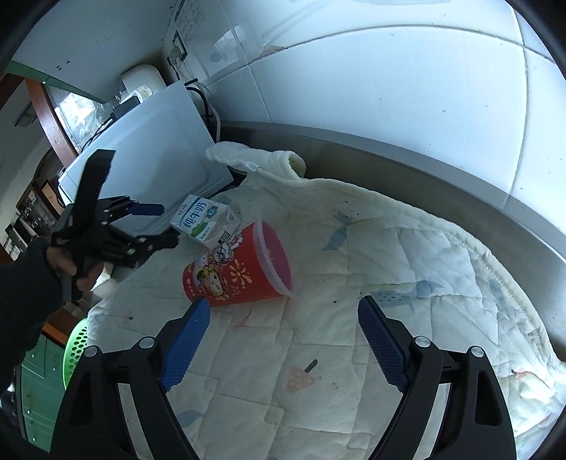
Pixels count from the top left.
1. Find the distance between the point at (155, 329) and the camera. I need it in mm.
Around 250 mm.
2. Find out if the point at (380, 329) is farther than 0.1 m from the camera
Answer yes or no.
No.
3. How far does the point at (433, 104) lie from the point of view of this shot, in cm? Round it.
Around 10 cm.
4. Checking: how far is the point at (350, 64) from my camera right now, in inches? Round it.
Around 5 in.
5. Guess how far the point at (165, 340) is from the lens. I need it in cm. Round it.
Around 7 cm.
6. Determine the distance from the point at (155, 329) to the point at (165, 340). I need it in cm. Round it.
Around 24 cm.
